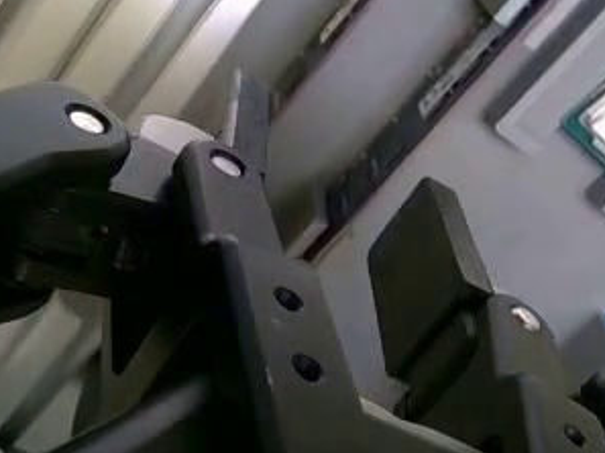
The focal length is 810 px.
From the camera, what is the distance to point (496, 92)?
0.780ft

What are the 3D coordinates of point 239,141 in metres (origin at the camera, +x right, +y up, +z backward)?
(-0.010, 0.013, -0.124)

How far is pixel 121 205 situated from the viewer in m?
0.10

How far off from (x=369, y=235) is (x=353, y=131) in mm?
38

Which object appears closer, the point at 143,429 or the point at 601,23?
the point at 143,429

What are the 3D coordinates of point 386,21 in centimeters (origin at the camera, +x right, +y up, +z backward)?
(2.4, 5.8, -22.6)

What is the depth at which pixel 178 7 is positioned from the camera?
228mm

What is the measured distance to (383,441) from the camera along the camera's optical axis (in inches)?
3.36

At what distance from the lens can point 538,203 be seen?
26.1cm

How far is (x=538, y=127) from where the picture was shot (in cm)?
23.5

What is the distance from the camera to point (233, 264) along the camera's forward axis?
0.09m

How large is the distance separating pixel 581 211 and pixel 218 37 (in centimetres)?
12.9

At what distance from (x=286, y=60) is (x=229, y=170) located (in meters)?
0.13

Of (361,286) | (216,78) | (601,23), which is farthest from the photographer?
(361,286)

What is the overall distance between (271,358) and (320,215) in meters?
0.16

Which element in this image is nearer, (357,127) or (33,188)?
(33,188)

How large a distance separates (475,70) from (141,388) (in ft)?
0.47

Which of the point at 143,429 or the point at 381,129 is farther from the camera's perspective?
the point at 381,129

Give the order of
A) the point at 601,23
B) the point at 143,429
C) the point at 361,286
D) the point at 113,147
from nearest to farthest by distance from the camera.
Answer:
the point at 143,429 → the point at 113,147 → the point at 601,23 → the point at 361,286

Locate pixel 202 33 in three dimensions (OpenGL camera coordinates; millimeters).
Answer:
(-29, 56, -231)

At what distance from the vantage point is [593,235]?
26.9 cm

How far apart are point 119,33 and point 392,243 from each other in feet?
0.39

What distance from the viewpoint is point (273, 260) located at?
9.5 cm
